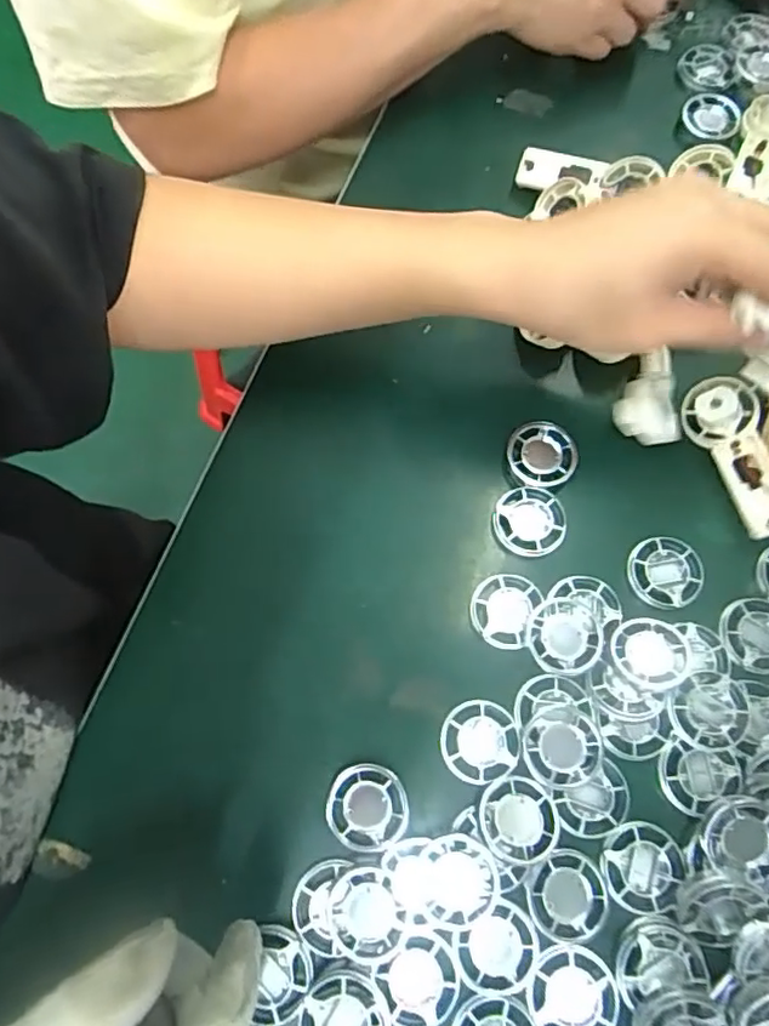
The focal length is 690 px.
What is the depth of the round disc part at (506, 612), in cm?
36.3
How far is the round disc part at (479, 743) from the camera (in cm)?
34.0
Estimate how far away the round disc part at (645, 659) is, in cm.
34.7
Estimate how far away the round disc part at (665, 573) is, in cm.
37.1
